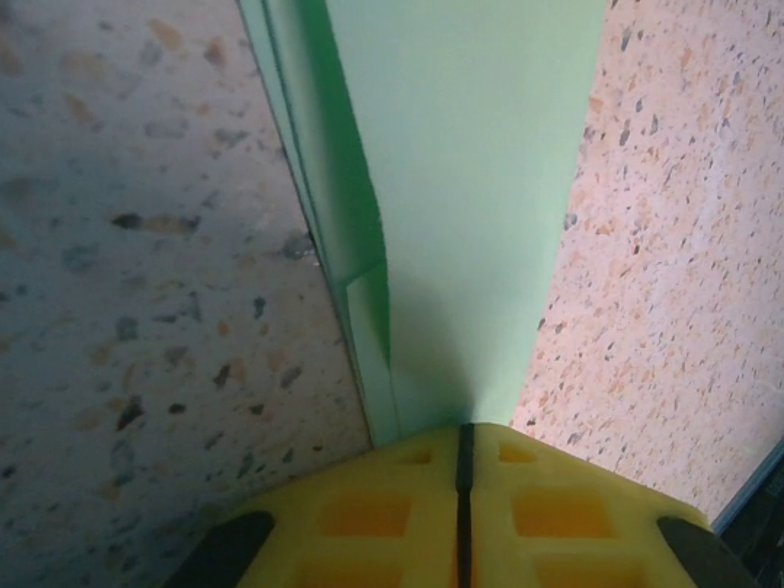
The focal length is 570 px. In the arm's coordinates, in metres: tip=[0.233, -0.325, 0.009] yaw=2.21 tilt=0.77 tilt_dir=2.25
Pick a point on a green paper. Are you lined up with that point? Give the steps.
Green paper: pixel (450, 12)
Where the gripper would land if it went straight down: (455, 447)
Gap right in the image ≈ -0.001 m
Gap up in the image ≈ 0.067 m
Image right, in the arm's axes = (cos(yaw), sin(yaw)) = (cos(2.21), sin(2.21)) = (-0.597, 0.803)
Image up, in the arm's axes = (-sin(yaw), cos(yaw)) = (-0.803, -0.597)
Move = gap right × image right + gap up × image up = -0.001 × (-0.597, 0.803) + 0.067 × (-0.803, -0.597) = (-0.053, -0.041) m
Goal = tip + move = (0.233, -0.325) + (-0.053, -0.041) = (0.180, -0.366) m
Distance to move = √((-0.053)² + (-0.041)²) = 0.067 m
Lined up (within 0.02 m)? 0.067 ≥ 0.02, so no
